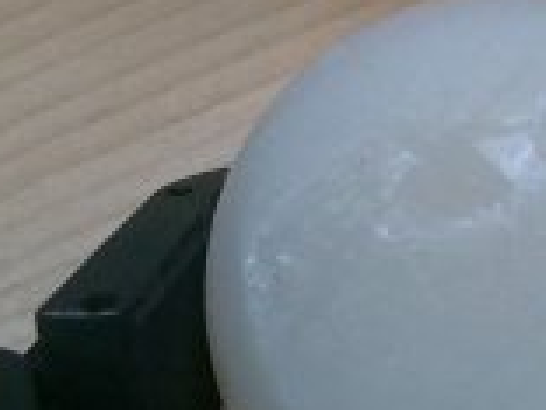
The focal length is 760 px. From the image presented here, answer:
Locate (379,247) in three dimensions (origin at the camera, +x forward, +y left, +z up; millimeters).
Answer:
(66, -9, -4)

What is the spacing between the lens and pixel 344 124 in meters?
0.070

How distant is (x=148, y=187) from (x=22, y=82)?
0.031m

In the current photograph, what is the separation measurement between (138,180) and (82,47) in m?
0.028

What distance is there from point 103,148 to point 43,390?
2.43 inches

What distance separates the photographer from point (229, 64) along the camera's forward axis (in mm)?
130

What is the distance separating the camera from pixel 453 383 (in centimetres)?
6.1

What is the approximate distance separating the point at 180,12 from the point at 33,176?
0.036m

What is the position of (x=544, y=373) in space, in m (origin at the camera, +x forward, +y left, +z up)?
(0.060, -0.022, -0.014)

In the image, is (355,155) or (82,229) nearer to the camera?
(355,155)

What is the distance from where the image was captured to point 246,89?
0.417ft

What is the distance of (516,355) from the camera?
0.061 m

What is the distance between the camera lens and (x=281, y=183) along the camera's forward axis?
71mm

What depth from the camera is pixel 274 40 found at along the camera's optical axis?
5.12 inches

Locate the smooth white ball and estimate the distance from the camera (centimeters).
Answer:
(530, 296), 6.2 centimeters

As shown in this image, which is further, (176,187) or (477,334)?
(176,187)

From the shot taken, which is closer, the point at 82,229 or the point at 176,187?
the point at 176,187

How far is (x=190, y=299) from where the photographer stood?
80 millimetres
